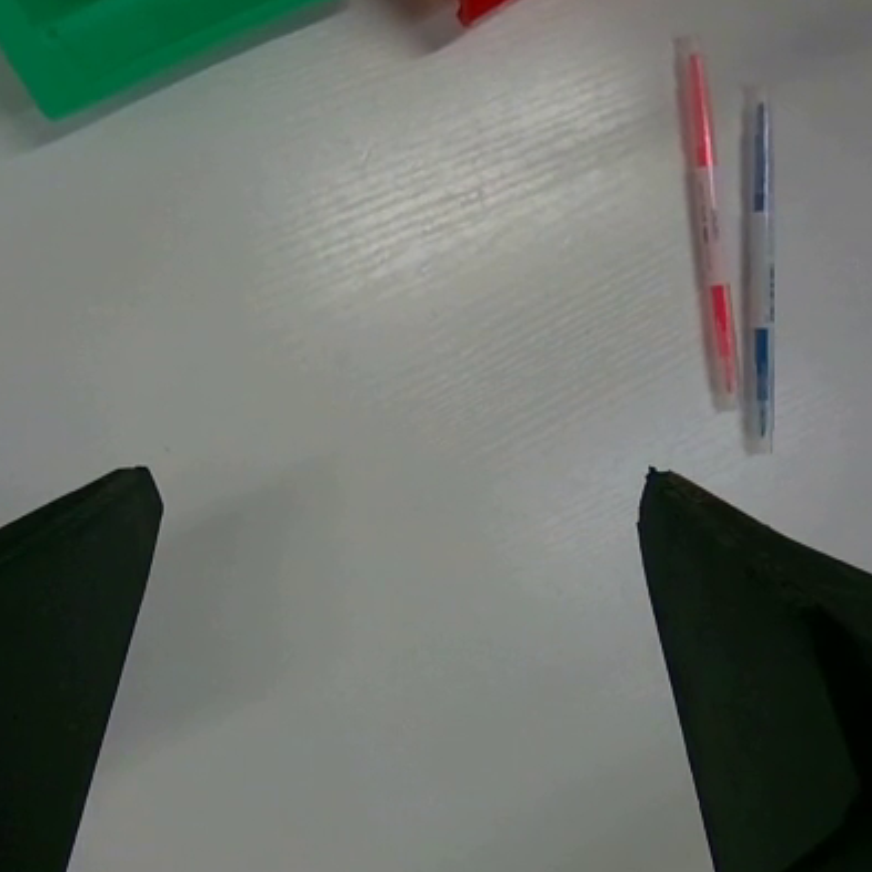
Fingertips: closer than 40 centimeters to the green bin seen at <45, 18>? yes
